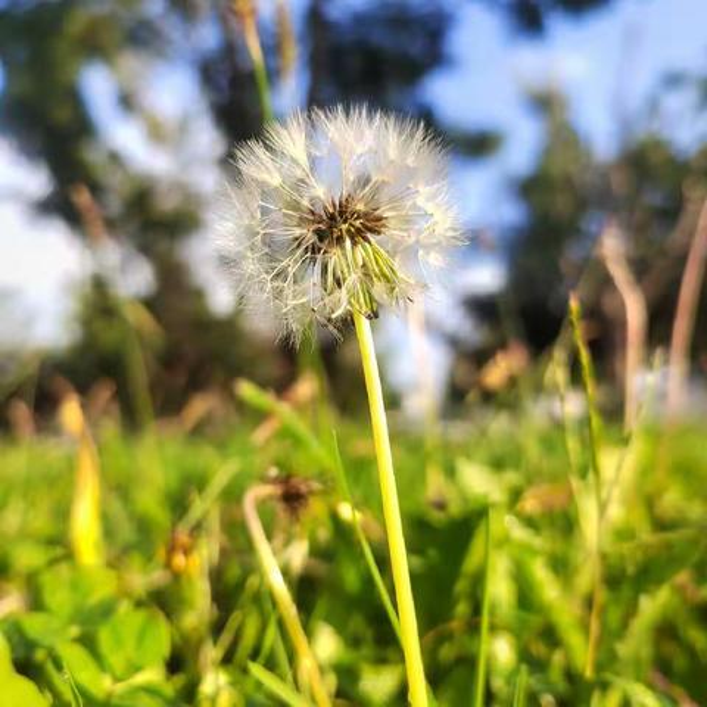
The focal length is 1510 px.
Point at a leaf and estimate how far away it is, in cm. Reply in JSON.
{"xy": [78, 592], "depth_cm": 36.2}
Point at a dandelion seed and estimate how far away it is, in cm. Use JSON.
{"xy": [338, 214], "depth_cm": 26.6}
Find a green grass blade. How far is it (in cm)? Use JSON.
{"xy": [364, 542], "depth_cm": 27.4}
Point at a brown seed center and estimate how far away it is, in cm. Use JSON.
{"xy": [343, 223], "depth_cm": 26.4}
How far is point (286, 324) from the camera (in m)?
0.27
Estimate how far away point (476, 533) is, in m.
0.36
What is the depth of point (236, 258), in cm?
29.1
